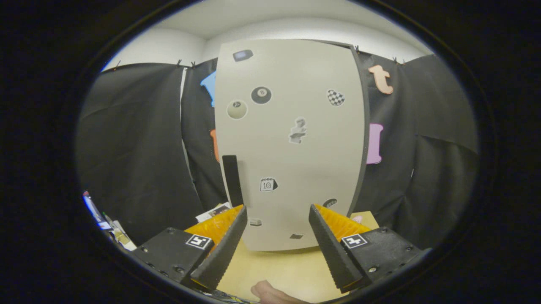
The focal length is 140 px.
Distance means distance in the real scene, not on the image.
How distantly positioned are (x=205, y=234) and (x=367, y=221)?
978mm

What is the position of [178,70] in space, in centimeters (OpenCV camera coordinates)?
(-74.6, -74.2, 63.6)

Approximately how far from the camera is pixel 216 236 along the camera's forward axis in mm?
81

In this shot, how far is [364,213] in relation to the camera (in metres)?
0.735

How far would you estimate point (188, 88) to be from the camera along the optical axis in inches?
31.35

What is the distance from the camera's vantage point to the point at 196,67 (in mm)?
763

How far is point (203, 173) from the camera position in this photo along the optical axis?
0.942 meters

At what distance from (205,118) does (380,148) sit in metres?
1.235

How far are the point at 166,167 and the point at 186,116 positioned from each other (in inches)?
17.93

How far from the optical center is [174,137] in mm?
780

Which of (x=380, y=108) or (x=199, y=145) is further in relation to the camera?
(x=199, y=145)

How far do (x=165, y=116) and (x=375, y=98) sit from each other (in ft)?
4.675

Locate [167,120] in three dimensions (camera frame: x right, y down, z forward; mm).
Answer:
(-753, -272, 700)

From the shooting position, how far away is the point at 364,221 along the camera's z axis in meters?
0.633

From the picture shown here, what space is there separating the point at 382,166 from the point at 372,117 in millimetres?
404

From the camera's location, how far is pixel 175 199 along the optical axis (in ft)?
2.514

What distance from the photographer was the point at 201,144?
0.885 meters

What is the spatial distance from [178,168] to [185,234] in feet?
3.287

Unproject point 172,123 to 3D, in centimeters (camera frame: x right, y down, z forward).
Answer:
(-73.5, -24.7, 74.8)

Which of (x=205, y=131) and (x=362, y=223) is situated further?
(x=205, y=131)
